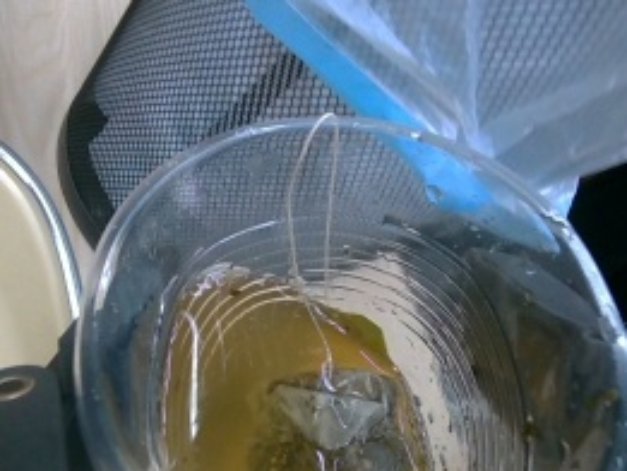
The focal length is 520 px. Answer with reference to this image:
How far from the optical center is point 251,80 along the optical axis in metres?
0.199

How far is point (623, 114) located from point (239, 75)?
132 mm

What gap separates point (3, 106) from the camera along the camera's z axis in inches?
11.18

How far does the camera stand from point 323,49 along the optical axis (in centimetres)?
17.1

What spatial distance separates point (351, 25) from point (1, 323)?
133mm

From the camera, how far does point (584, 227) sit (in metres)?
1.806

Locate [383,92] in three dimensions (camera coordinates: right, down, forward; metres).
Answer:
(0.022, -0.046, 0.171)

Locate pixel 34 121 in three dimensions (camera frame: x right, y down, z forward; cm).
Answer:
(-16.2, -6.7, 29.4)

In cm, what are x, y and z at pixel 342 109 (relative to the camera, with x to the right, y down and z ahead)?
(1.0, -4.5, 18.9)

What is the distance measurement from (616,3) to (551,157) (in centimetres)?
5.7

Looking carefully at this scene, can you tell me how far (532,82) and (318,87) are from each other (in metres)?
0.069

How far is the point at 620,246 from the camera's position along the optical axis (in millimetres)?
1561

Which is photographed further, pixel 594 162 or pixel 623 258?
pixel 623 258

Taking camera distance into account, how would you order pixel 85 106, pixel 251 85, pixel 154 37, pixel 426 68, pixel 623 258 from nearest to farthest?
1. pixel 426 68
2. pixel 251 85
3. pixel 154 37
4. pixel 85 106
5. pixel 623 258

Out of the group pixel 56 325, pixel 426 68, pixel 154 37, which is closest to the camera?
pixel 56 325

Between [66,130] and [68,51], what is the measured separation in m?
0.086

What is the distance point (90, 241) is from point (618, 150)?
0.819ft

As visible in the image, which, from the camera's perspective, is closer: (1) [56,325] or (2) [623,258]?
(1) [56,325]

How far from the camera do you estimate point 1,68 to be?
295 millimetres

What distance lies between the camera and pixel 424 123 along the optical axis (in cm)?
17.3

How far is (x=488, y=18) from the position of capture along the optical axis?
0.154 m

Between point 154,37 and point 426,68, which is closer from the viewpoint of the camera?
point 426,68

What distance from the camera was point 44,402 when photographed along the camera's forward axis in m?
0.063
